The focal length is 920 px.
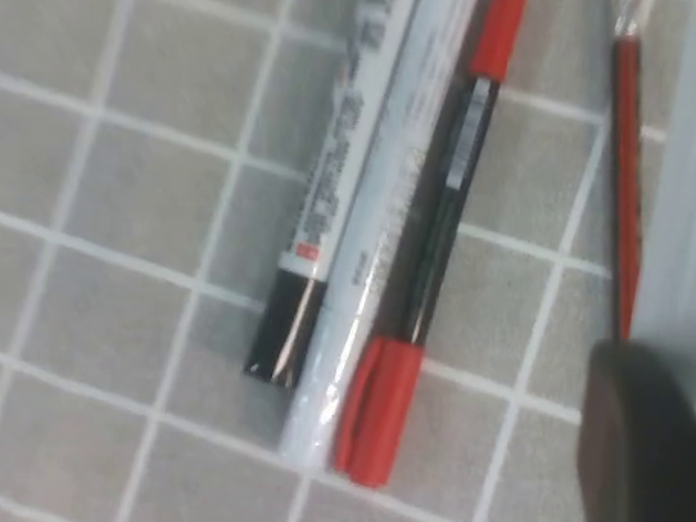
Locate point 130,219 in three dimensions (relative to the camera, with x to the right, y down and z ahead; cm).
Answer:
(-6.6, -1.3, 27.9)

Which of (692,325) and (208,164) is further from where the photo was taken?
(208,164)

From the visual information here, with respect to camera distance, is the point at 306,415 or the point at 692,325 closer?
the point at 692,325

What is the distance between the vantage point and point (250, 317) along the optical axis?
0.27 meters

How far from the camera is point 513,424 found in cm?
25.2

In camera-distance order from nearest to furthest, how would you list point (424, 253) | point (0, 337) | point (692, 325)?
point (692, 325) < point (424, 253) < point (0, 337)

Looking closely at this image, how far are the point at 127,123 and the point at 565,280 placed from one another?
0.14 meters

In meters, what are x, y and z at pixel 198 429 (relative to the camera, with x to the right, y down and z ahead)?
(-0.044, 0.049, 0.273)

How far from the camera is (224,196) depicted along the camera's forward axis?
0.896ft

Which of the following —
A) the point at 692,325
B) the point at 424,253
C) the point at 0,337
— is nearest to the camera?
the point at 692,325

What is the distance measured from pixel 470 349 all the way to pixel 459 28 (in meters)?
0.09

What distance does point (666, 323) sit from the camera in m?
0.10

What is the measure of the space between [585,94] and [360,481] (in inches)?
4.78

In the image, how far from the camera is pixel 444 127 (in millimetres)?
258

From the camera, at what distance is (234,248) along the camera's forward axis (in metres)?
0.27

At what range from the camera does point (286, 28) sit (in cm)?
26.8

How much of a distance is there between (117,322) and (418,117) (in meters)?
0.11

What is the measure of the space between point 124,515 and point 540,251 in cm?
14.4

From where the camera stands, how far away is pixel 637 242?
0.24 meters

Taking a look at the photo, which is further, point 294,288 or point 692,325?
point 294,288

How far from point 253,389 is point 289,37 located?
0.10m

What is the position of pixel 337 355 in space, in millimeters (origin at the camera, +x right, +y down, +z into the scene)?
(-3, 26, 254)

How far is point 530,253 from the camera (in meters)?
0.25
